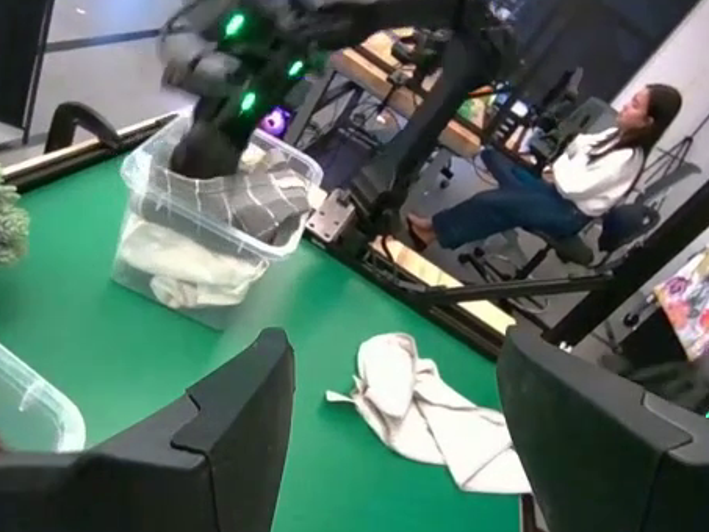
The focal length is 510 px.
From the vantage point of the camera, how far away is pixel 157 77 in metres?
2.735

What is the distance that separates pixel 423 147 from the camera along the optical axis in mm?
745

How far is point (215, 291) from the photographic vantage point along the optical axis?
560 millimetres

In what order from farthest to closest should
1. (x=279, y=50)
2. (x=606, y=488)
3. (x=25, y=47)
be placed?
(x=25, y=47), (x=279, y=50), (x=606, y=488)

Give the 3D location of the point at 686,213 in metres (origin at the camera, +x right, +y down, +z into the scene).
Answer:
(0.445, -0.070, 0.680)

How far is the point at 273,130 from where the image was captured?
2.217 meters

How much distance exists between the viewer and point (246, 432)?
0.071m

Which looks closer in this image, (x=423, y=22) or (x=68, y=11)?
(x=423, y=22)

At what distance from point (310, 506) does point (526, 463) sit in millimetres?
446

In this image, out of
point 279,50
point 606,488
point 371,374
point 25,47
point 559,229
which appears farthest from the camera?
point 559,229

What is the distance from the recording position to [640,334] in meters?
3.339

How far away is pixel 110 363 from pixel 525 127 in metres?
2.173

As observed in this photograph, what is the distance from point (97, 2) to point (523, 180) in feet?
8.960

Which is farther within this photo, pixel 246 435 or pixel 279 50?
pixel 279 50

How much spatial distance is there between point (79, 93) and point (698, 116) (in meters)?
4.355

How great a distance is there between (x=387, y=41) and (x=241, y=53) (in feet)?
6.597

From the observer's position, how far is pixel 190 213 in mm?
498

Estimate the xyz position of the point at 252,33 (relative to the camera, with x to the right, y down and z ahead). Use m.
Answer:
(-0.096, -0.220, 0.476)

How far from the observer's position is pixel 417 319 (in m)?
0.832

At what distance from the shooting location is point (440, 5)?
1.880ft

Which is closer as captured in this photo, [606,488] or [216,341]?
[606,488]

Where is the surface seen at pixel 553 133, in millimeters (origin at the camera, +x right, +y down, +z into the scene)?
(828, -551, 2116)

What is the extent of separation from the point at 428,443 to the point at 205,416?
0.605 meters
